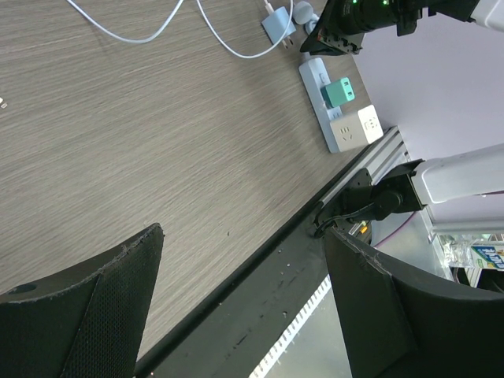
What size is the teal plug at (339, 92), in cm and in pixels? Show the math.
True size: about 4.9 cm
Edge pixels: (324, 99), (351, 87)
Apparent size = sqrt((351 - 324)^2 + (99 - 87)^2) = 30 px
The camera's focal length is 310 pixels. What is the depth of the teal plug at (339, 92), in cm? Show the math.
Distance = focal length * true size / apparent size = 310 * 4.9 / 30 = 50.6 cm
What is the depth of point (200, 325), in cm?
37.5
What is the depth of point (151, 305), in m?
0.34
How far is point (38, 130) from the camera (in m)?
0.30
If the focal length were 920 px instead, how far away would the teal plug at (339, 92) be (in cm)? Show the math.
Distance = focal length * true size / apparent size = 920 * 4.9 / 30 = 150.3 cm
